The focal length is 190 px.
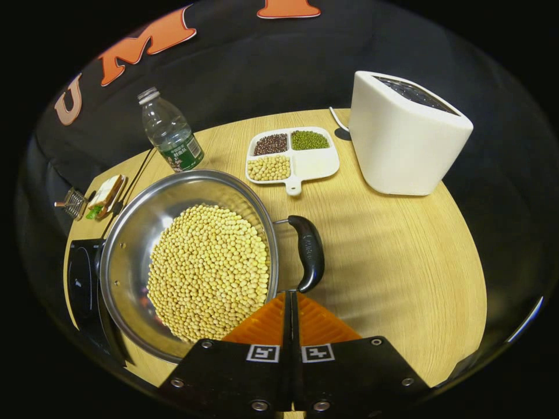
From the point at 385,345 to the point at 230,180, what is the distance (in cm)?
20.7

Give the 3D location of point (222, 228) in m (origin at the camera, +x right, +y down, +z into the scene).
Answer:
(-0.071, 0.026, 0.233)

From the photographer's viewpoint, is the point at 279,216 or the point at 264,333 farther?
the point at 279,216

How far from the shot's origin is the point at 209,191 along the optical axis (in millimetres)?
236

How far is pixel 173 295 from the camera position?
0.19 meters

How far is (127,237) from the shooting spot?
8.42 inches

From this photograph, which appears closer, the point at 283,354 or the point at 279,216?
the point at 283,354

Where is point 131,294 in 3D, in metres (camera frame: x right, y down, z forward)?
(-0.212, 0.128, 0.182)

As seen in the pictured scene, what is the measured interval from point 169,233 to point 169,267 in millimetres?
57

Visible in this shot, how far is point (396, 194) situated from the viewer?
9.62 inches

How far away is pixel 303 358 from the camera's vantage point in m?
0.05

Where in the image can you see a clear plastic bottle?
(170, 138)

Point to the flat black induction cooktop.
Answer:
[78,279]

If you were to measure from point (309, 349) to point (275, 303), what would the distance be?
56mm

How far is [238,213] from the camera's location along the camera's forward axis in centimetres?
23.5

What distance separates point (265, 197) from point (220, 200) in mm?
66

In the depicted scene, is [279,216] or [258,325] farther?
[279,216]

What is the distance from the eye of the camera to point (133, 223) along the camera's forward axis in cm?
22.2

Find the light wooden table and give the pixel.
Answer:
(399, 256)

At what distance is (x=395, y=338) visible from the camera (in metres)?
0.13
